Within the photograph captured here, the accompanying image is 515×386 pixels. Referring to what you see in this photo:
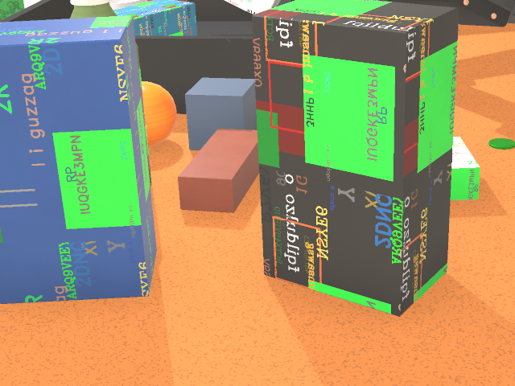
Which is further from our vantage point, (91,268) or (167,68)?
(167,68)

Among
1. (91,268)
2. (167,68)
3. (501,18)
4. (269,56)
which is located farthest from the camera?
(167,68)

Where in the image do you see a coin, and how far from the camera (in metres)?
[501, 143], 0.748 metres

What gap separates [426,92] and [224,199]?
214 mm

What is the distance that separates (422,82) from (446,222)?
10.5 cm

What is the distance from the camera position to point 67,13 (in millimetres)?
1088

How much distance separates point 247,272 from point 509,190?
0.226 meters

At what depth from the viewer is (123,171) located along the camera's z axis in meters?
0.509

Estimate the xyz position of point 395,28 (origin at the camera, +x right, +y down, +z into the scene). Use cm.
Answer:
(7.0, -8.3, 44.9)

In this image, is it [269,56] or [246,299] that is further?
[246,299]

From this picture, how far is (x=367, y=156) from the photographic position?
0.481 meters

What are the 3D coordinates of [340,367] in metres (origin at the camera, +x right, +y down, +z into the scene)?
(0.044, 0.092, 0.465)

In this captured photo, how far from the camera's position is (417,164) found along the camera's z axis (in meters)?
0.484

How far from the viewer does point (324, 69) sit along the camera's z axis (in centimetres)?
47.8

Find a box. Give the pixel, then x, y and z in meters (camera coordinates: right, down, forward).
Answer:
(356, 145), at (0.054, -0.026, 0.483)

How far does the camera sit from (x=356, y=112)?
47.6cm

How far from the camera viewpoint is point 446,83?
1.618 feet

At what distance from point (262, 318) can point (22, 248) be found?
0.149 m

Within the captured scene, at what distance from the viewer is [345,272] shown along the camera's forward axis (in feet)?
1.704
